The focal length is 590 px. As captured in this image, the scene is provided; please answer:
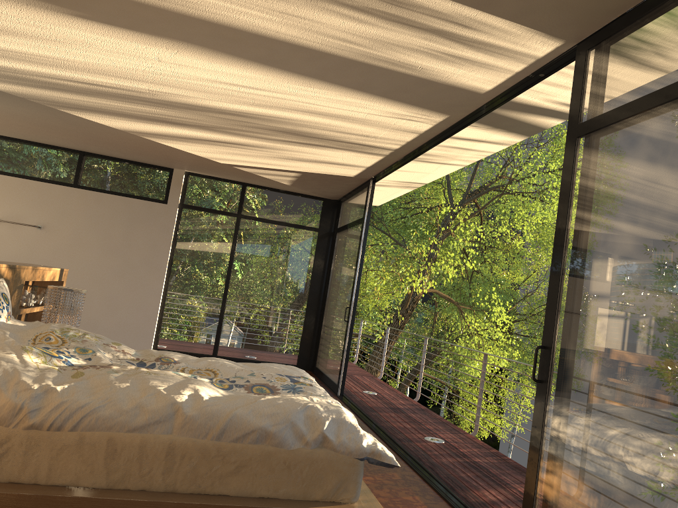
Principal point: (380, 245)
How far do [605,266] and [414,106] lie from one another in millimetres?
1969

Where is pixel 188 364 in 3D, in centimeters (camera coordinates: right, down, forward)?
(-106, 66, 324)

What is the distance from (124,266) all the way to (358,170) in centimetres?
357

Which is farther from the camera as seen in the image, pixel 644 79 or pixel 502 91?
pixel 502 91

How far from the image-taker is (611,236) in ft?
7.82

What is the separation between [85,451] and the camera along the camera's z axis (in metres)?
2.11

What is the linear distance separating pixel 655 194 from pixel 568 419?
3.24 feet

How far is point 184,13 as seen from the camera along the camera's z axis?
254 cm

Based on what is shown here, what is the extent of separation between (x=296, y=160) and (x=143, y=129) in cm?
156

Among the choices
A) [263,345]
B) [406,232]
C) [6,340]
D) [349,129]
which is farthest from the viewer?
[406,232]

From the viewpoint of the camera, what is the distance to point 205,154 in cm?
543

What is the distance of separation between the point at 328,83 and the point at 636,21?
1.70 m

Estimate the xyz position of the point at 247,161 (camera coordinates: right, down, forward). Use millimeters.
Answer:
(-1307, -824, 5770)

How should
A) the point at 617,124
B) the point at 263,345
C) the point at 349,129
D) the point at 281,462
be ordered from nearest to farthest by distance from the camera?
the point at 281,462 → the point at 617,124 → the point at 349,129 → the point at 263,345

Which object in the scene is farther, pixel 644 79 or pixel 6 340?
pixel 6 340

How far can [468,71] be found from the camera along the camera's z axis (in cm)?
326

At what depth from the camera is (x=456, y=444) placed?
4.95 meters

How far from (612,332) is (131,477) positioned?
6.21 feet

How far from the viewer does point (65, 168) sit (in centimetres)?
761

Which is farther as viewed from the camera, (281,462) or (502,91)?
(502,91)

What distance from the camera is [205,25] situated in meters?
2.66

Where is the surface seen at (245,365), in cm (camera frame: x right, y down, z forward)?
(-84, 75, 365)

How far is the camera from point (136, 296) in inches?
302
